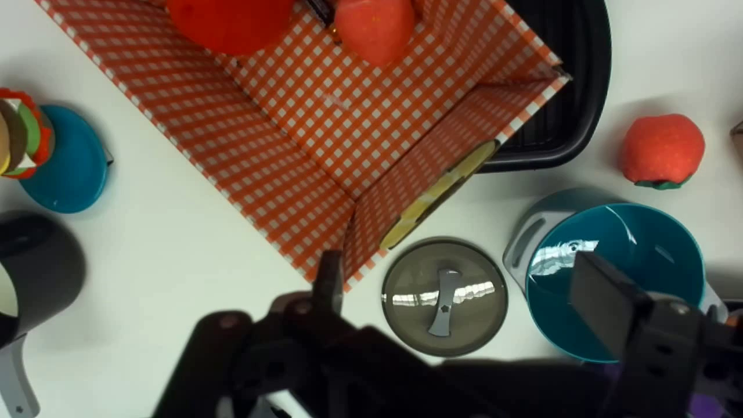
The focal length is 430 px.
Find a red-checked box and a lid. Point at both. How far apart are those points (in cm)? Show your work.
Red-checked box: pixel (255, 169), depth ≈ 27.9 cm
Lid: pixel (465, 316), depth ≈ 38.7 cm
Gap across the image ≈ 20.2 cm
Depth gap = 38.7 - 27.9 = 10.8 cm
Straight-line distance = sqrt(gap across the image^2 + depth gap^2) = sqrt(20.2^2 + 10.8^2) = 22.9 cm
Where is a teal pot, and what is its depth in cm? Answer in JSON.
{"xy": [650, 250], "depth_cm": 32.3}
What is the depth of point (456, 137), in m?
0.262
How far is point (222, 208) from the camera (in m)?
0.390
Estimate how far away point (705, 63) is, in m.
0.319
